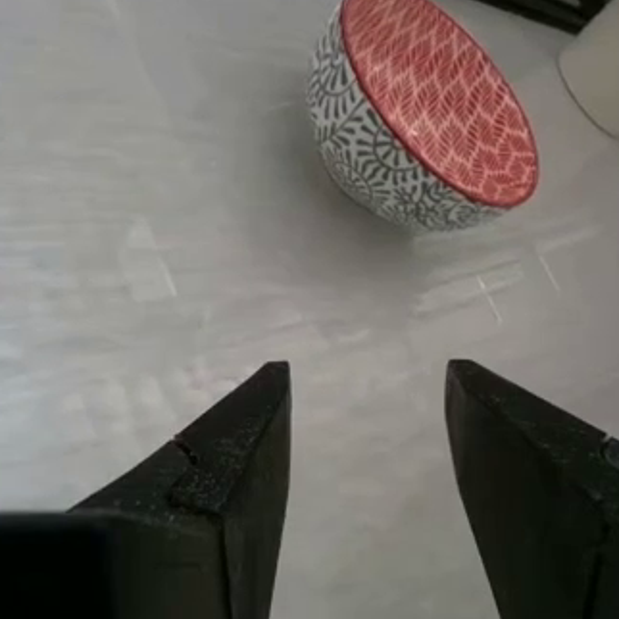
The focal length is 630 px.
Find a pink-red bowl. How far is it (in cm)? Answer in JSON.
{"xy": [425, 106], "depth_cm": 33.0}
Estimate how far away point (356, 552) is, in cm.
21.8
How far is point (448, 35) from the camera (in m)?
0.314
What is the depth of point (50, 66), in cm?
22.8
